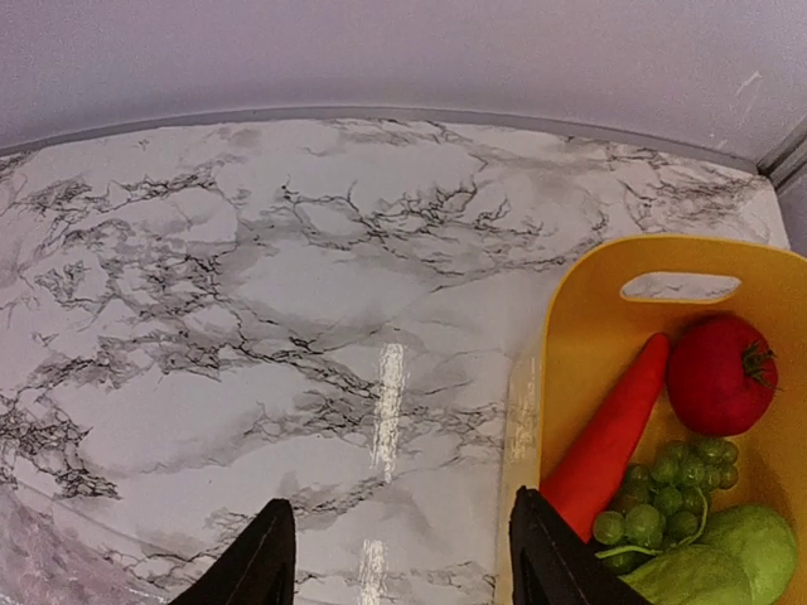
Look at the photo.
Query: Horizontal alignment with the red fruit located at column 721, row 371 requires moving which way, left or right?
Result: Right.
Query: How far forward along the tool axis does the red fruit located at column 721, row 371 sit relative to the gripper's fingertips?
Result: ~9.7 cm.
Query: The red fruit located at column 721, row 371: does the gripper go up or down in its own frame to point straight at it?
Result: Down.
